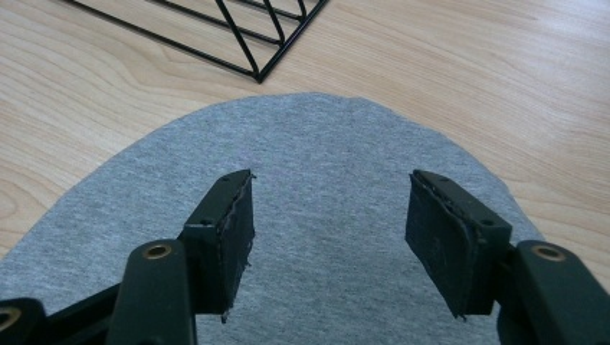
From this vantage point, how far off is the spot at (322, 132)?
170 mm
what depth is the spot at (320, 137) at
169 mm
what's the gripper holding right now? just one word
nothing
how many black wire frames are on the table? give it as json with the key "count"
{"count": 1}
Compute the depth of the spot at (256, 145) in camera coordinates.
166 mm
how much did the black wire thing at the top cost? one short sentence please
i can't tell its price from a photo.
